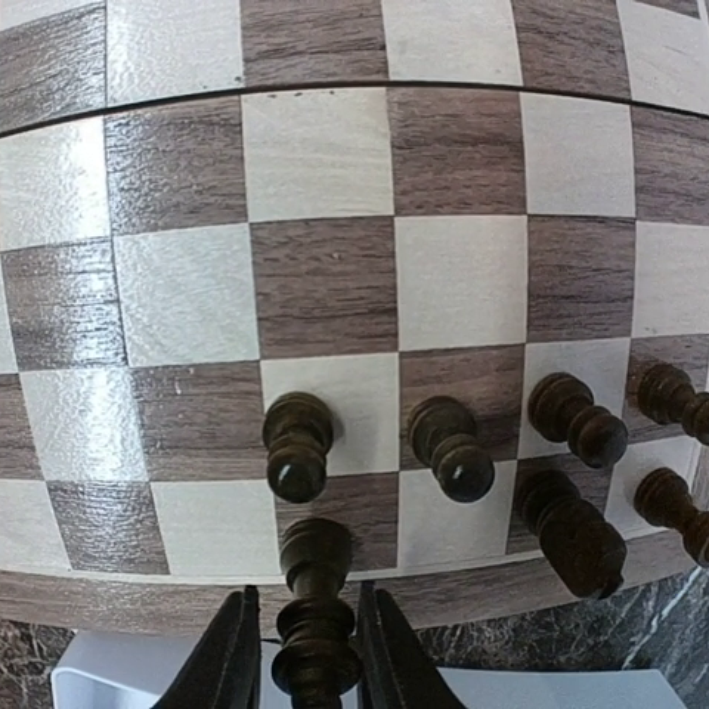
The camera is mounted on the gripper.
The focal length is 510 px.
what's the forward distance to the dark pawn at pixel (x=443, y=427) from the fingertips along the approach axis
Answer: I'd say 0.025 metres.
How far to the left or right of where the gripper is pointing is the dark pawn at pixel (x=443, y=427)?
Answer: 0.028 metres to the right to line up with the dark pawn at pixel (x=443, y=427).
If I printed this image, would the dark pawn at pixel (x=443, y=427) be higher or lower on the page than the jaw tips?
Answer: In the image, the dark pawn at pixel (x=443, y=427) appears higher than the jaw tips.
